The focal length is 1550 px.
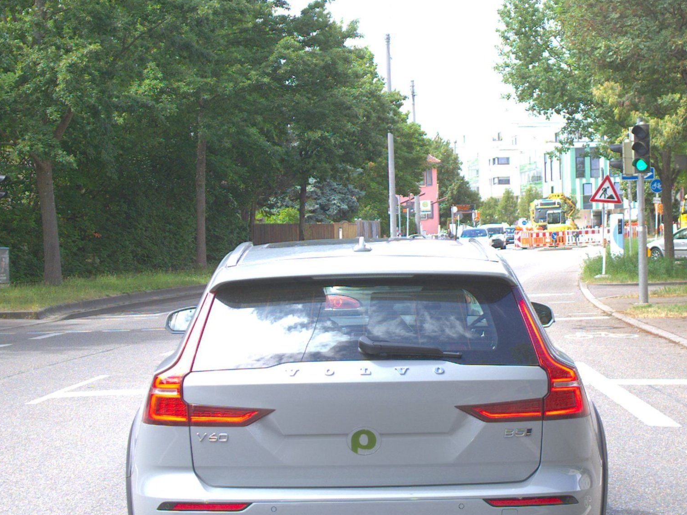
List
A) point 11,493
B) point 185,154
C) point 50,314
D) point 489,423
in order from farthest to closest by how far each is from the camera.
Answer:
1. point 185,154
2. point 50,314
3. point 11,493
4. point 489,423

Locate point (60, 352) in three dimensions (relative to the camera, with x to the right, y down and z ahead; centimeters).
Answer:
(-412, 138, 2260)

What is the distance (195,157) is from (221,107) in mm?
6705

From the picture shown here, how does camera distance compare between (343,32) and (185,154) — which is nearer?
(343,32)

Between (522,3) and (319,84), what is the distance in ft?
33.5

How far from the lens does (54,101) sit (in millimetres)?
34580

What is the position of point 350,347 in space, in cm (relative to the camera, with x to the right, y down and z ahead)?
(3, 42, 731)

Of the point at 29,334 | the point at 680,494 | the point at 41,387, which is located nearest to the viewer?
the point at 680,494

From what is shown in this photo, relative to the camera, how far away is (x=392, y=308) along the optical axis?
23.2 feet

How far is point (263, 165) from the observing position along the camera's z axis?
6104 cm

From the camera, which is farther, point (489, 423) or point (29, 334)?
point (29, 334)

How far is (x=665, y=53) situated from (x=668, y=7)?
74 cm

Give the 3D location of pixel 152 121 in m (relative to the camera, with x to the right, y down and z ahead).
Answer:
(-6.00, -4.24, 48.61)

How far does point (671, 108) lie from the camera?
31.9m

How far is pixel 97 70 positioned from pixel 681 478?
25.1m

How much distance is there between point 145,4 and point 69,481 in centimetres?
2600

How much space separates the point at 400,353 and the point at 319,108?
41483mm

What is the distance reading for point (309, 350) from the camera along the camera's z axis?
605 cm

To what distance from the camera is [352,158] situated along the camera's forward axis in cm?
5911

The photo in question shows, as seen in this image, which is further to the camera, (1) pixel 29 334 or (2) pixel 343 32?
(2) pixel 343 32

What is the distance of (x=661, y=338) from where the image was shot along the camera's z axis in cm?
2102

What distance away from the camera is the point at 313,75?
47264mm

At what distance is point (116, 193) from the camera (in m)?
52.9
